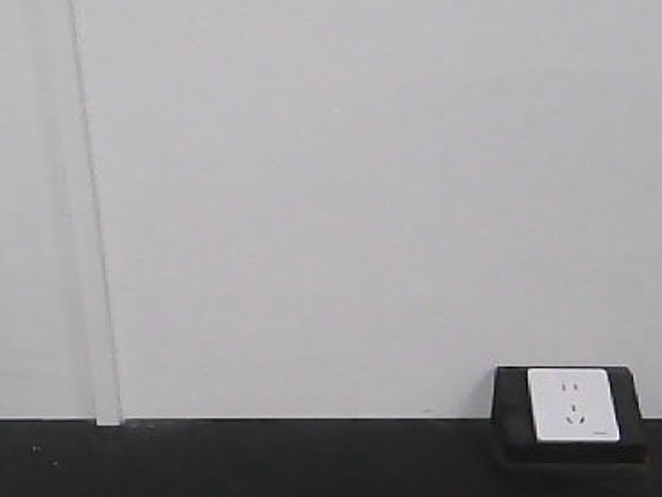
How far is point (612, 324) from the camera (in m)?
0.96
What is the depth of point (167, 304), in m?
0.95
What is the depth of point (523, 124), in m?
0.87
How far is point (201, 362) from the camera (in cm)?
98.0
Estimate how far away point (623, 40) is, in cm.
83.7
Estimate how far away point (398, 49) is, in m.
0.84
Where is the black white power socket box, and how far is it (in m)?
(541, 415), 0.925 m
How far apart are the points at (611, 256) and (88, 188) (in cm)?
54.2
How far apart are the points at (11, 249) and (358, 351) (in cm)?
38.5
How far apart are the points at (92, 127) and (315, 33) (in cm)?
23.8
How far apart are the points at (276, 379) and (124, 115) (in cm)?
32.8
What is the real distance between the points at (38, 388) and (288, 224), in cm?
34.6
